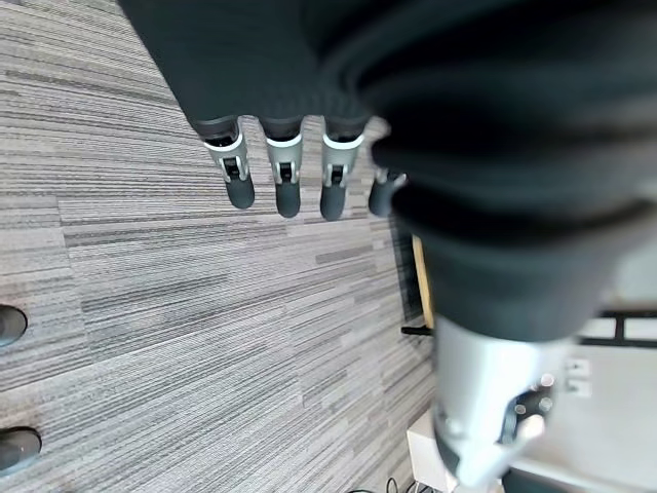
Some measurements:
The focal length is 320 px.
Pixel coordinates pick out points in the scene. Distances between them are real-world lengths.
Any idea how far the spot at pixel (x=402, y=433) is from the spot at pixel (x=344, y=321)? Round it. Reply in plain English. Just about 20 inches.
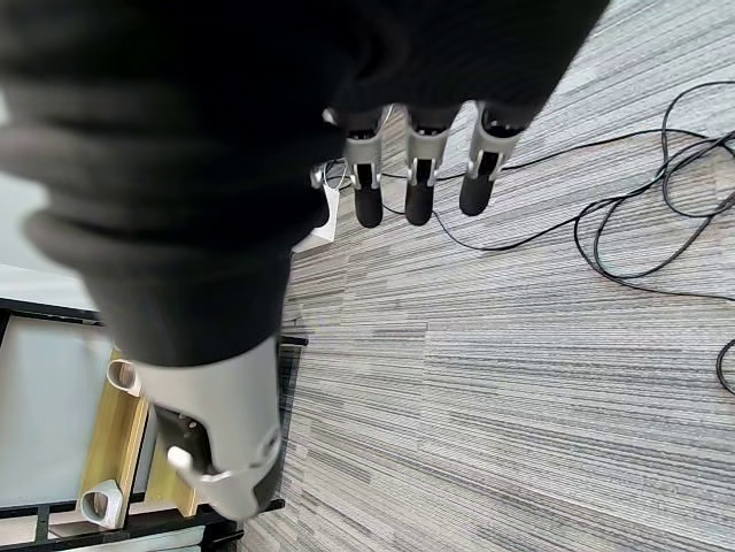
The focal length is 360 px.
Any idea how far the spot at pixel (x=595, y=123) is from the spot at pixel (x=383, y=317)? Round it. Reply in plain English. Just about 24 inches.
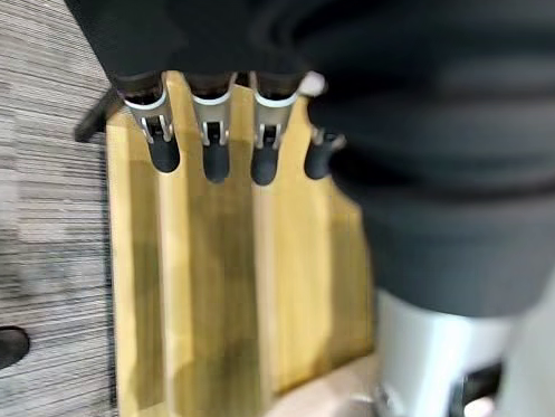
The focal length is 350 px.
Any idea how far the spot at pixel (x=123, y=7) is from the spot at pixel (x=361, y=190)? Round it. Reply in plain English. Just about 2 inches.
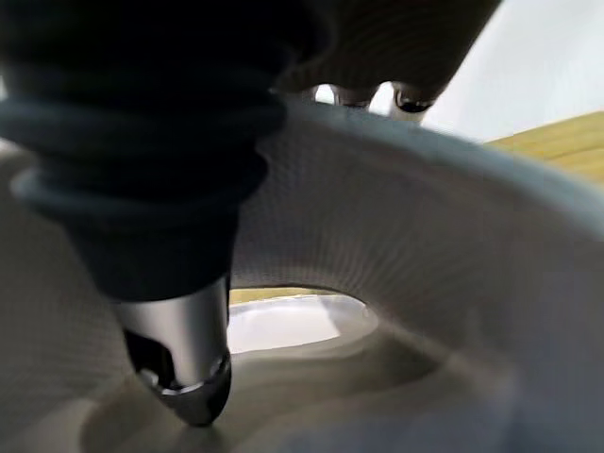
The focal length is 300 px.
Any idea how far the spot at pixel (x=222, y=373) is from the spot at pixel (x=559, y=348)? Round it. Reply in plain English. Just about 4 inches.
